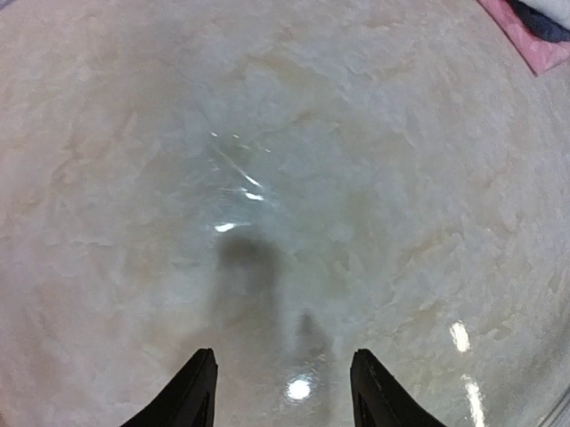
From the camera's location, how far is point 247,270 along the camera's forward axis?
192 millimetres

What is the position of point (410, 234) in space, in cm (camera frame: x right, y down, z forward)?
(9.6, 1.9, 21.4)

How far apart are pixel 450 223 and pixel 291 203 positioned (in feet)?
0.437

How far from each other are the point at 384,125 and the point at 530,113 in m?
0.219

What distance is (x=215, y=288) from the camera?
7.39 inches

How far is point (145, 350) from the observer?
6.90 inches

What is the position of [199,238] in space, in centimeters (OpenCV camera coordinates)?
(-5.3, 1.9, 18.9)

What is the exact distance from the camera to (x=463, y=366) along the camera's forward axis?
214mm

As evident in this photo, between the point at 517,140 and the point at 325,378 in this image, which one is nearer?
the point at 325,378

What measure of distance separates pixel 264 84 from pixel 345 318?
176mm

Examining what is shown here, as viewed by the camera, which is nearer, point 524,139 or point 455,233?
point 455,233

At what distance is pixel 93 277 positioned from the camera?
0.174 m

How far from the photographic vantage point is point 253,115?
20.2 cm

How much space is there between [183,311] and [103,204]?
0.295 feet

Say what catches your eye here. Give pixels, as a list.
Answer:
- pink garment (525, 36)

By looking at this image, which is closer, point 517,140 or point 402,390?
point 402,390

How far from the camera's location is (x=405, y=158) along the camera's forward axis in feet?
0.721

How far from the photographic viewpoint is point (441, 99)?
0.765 ft
